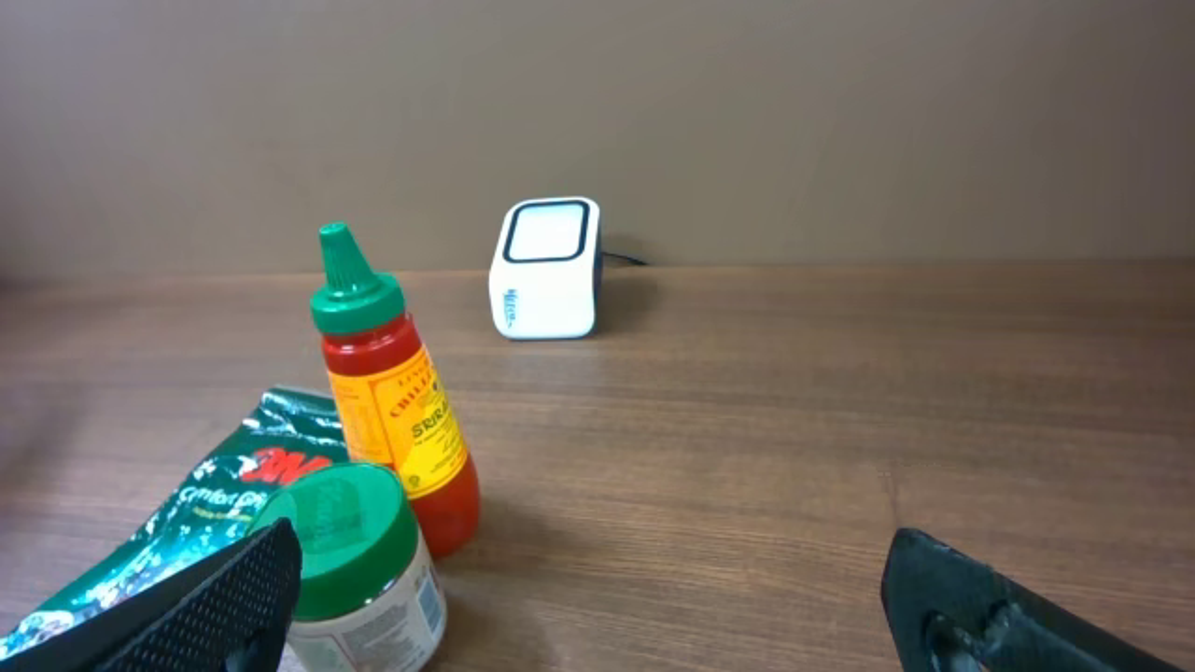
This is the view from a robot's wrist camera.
The white scanner and the green jar lid at (346, 506) differ in depth, and the closer of them is the green jar lid.
The true width of the white scanner is 0.094 m.
A straight line from the green jar lid at (346, 506) to the white scanner at (546, 269) would be 0.303 m long.
